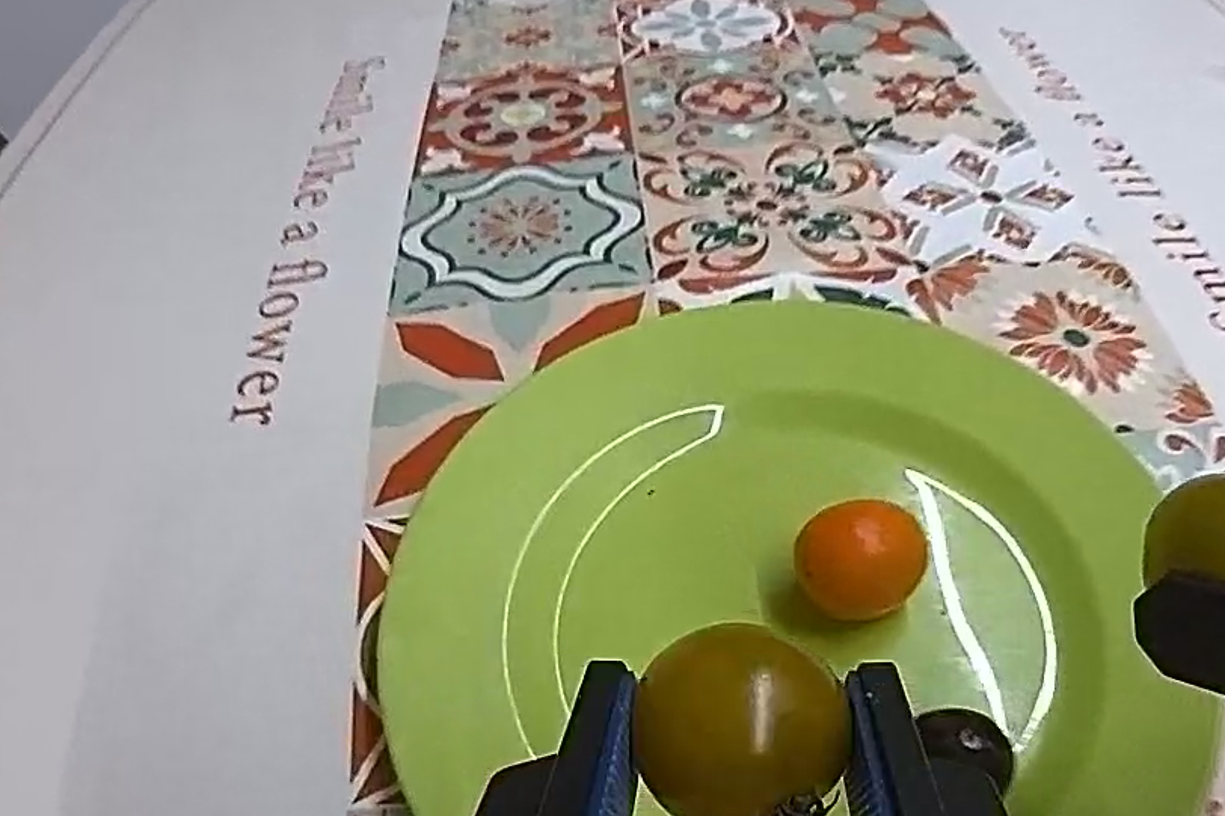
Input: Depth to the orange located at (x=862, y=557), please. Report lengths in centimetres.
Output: Looks like 22.8 cm.
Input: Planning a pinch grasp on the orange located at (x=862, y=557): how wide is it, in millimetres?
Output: 35 mm
